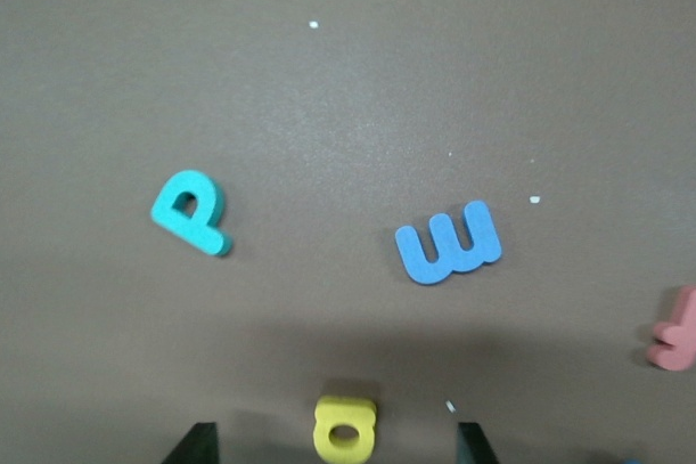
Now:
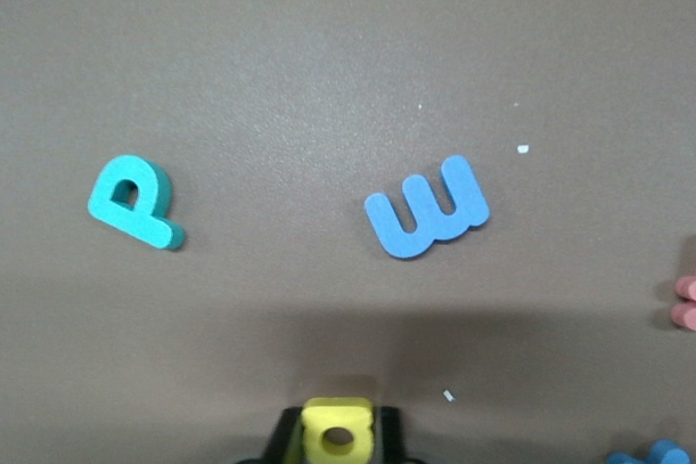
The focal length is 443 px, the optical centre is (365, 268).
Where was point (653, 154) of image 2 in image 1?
[644, 215]
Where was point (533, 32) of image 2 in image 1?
[553, 101]
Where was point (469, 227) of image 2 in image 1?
[483, 263]
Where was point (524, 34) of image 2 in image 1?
[545, 102]
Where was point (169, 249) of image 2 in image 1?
[217, 255]
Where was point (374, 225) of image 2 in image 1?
[401, 252]
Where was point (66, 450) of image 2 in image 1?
[104, 425]
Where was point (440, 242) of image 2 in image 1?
[457, 273]
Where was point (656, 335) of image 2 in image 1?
[633, 370]
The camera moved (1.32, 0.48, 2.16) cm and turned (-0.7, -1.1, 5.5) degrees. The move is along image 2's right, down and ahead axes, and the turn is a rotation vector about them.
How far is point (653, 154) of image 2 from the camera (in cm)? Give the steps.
In image 1: (644, 215)
Lens distortion: small
Without the rotation = (644, 215) rotated by (0.7, 1.1, -5.5) degrees = (650, 182)
Parallax in y = 182 - 154 = 28 px
Pixels from centre = 182 - 268 = -86 px
Depth = (focal length * move down - pixels from centre * move ahead) / parallax = (443 * 0.48 - (-86) * 2.16) / 28 = (212.64 - (-185.76)) / 28 = 398.4 / 28 = 14.2 cm
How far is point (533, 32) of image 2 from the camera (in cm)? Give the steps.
In image 1: (553, 101)
Lens distortion: small
Without the rotation = (553, 101) rotated by (0.7, 1.1, -5.5) degrees = (547, 75)
Parallax in y = 75 - 32 = 43 px
Pixels from centre = 75 - 268 = -193 px
Depth = (focal length * move down - pixels from centre * move ahead) / parallax = (443 * 0.48 - (-193) * 2.16) / 43 = (212.64 - (-416.88)) / 43 = 629.52 / 43 = 14.6 cm
